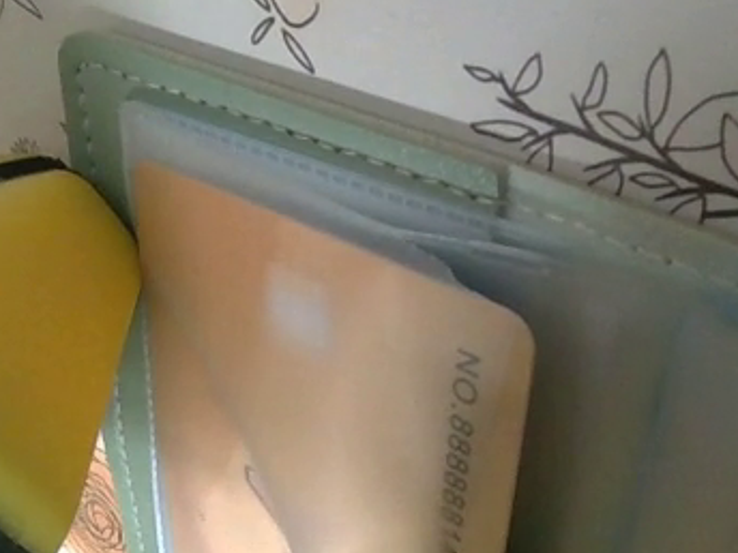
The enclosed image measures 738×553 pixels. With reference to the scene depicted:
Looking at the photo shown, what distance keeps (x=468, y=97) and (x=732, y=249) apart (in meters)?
0.03

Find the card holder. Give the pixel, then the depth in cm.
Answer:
(728,286), 6.6 cm

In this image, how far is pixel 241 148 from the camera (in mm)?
91

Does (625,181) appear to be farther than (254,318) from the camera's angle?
No

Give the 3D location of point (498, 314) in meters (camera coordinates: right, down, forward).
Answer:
(0.013, 0.004, 0.080)

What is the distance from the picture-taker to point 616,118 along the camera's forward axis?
6.6 centimetres

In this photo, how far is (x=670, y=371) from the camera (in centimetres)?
7.5

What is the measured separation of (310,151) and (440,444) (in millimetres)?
34

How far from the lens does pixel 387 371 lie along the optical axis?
9.0 cm

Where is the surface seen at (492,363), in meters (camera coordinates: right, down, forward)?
(0.012, 0.009, 0.082)

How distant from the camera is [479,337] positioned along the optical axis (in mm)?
82

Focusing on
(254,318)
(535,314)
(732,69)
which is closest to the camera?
(732,69)

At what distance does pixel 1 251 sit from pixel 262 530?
55mm

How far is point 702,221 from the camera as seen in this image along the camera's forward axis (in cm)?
6.5

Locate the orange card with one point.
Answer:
[325,425]

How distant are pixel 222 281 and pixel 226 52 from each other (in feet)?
0.09

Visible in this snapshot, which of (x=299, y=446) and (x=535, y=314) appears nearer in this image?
(x=535, y=314)

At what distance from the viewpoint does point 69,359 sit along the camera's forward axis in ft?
0.31

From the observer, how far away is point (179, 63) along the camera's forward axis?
3.67 inches
